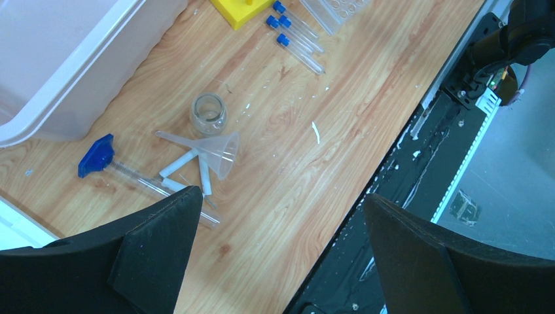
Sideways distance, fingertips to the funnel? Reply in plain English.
3.1 in left or so.
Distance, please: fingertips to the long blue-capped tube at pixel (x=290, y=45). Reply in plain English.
About 13.1 in straight-line.
